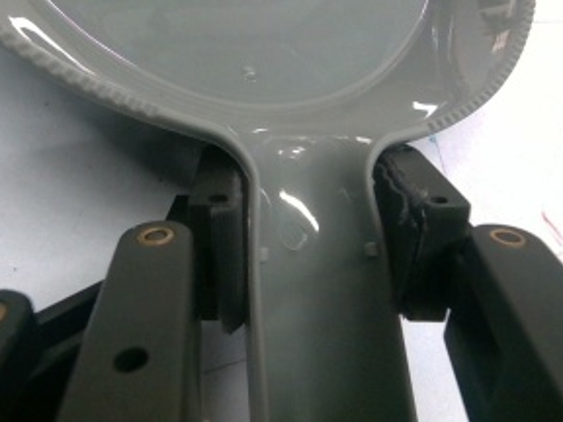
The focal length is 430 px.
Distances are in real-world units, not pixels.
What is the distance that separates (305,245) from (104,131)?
6.4cm

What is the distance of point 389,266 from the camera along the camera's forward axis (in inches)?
3.32

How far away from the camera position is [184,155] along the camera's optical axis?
0.357ft

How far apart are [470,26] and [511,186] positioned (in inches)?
2.37

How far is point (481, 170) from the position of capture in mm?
148

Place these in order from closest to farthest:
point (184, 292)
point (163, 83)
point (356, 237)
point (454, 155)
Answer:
1. point (184, 292)
2. point (356, 237)
3. point (163, 83)
4. point (454, 155)

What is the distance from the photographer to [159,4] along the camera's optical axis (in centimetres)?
11.0

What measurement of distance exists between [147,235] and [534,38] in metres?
0.175

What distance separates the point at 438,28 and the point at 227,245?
3.85 inches

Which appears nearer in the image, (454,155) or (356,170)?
(356,170)

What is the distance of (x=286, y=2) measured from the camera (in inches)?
4.89

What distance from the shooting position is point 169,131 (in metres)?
0.108

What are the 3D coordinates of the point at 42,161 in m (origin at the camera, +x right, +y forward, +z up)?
(-0.059, 0.104, 0.012)

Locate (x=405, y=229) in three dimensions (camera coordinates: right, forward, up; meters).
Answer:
(0.023, 0.080, -0.004)

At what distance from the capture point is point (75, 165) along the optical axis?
0.106m

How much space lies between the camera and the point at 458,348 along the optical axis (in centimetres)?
7.9

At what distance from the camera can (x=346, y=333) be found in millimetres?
78

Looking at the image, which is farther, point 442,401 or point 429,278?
point 442,401

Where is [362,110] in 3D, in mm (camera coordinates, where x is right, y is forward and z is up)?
(21, 109, 26)

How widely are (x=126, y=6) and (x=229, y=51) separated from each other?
28 mm

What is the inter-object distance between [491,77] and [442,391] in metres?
0.090

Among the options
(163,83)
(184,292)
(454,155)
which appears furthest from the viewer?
(454,155)
